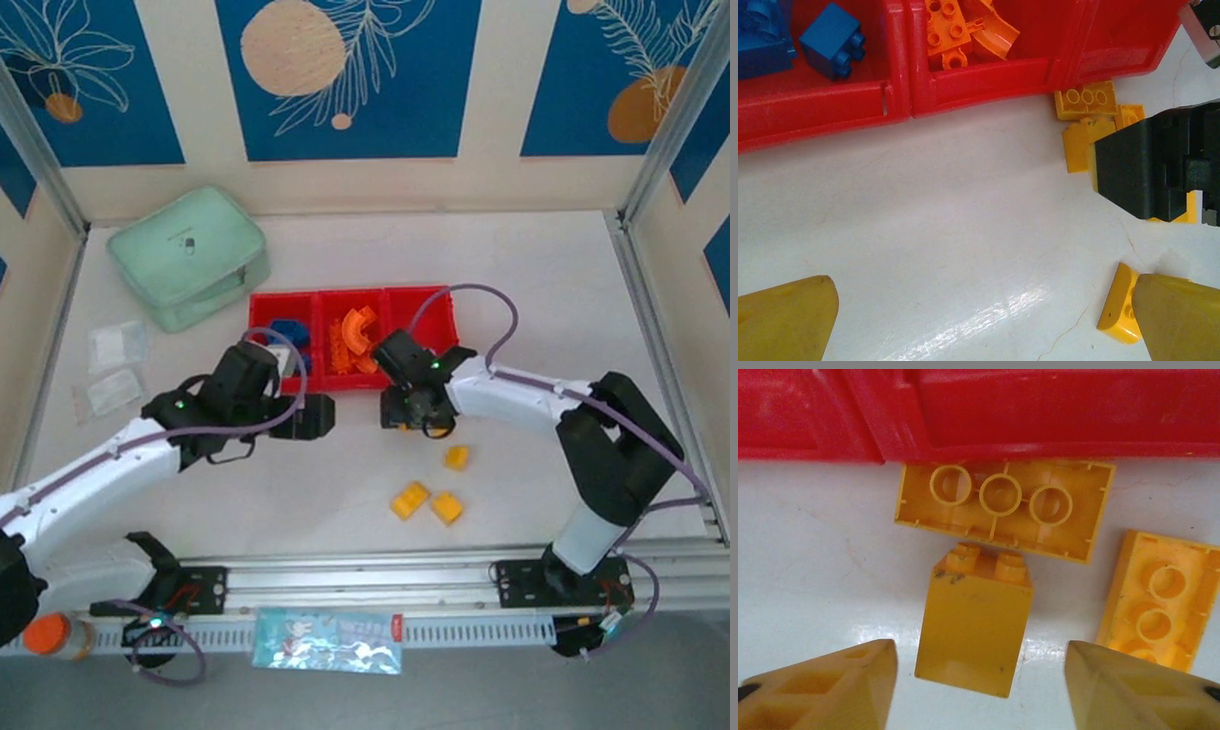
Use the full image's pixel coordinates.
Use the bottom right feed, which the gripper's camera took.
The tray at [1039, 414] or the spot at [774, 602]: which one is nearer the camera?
The tray at [1039, 414]
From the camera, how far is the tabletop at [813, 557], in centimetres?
About 12.6 cm
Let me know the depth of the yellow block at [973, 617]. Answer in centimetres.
About 9.0 cm
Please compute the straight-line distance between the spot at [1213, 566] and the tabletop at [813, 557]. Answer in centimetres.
About 15.3 cm
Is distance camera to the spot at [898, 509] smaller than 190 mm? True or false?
True
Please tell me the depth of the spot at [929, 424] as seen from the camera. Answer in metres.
About 0.074 m
